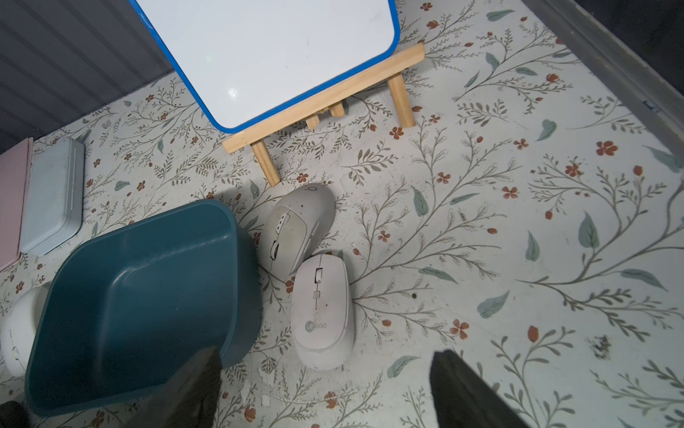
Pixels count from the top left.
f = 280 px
- Give me the depth of the pinkish-white mouse at 321,310. Round it.
- 10 inches.
- Say the depth of the spot at 83,156. Round it.
- 19 inches.
- How far back from the lens is the spot at 322,227? Round it.
- 12 inches.
- Tell me the distance between the camera and the spot at 0,209. Round it.
- 19 inches.
- So how far away from us is the spot at 300,144 in this picture? Round it.
- 15 inches.
